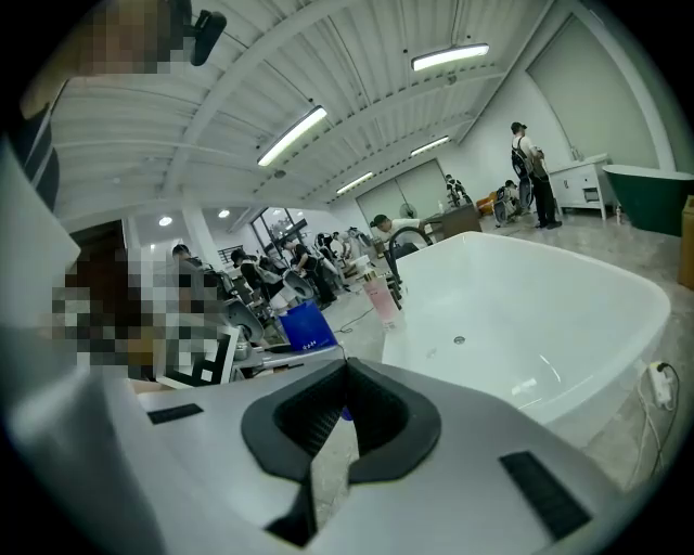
Figure out whether the spot at (306, 325) or the spot at (334, 176) is nearer the camera.
The spot at (306, 325).
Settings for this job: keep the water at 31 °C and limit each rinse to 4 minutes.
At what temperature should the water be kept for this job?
31 °C
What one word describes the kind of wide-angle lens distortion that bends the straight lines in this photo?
Fisheye
I want the one farther from the camera, the spot at (377, 295) or the spot at (449, 244).
The spot at (449, 244).
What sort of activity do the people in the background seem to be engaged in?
Working at stations in a large shared room
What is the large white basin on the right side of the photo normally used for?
It is normally used for holding water so a person can bathe in it.
